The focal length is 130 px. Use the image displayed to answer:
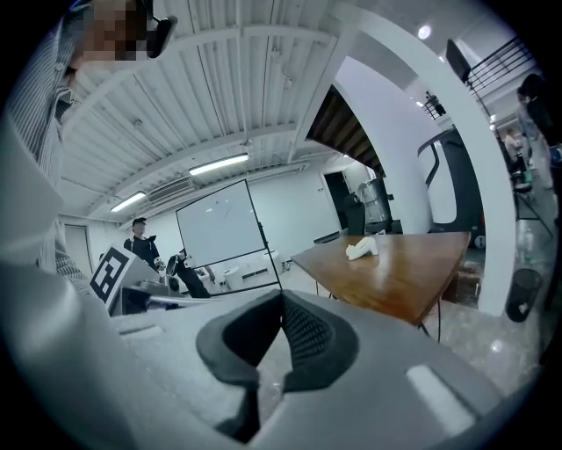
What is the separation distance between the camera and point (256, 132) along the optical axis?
217.2 centimetres

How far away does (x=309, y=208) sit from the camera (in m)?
3.910

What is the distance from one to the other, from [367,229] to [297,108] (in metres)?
2.720

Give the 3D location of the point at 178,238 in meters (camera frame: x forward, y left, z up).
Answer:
(3.171, 2.903, -0.415)

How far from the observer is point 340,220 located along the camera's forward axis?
400.9 cm

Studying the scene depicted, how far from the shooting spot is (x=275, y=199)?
12.398ft

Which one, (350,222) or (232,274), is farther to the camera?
(232,274)

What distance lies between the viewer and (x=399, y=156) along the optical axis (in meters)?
1.108

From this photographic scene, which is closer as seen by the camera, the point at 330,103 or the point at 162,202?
the point at 330,103

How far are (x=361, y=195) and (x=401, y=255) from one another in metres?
2.613

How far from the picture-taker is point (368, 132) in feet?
3.865

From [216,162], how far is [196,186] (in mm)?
1463

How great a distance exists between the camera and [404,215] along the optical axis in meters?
1.115

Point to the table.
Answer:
(409, 276)

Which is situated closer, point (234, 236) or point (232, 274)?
point (234, 236)

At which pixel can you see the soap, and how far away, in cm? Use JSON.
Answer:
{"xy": [362, 248], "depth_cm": 57.9}

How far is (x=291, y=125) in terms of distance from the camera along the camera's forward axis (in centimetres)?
228.8

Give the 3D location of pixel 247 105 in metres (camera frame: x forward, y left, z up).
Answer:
(1.608, 0.537, 1.832)

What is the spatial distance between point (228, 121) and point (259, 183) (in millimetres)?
2008
